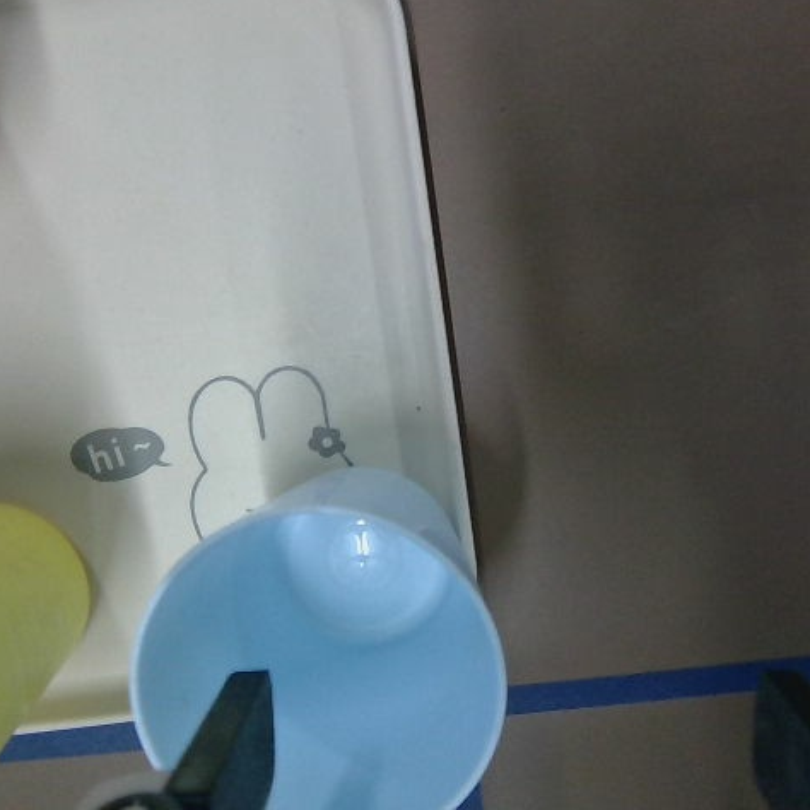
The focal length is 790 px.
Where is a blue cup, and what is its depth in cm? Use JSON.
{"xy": [340, 588], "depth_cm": 24.7}
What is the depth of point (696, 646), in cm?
25.3
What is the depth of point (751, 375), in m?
0.24
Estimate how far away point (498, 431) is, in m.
0.24
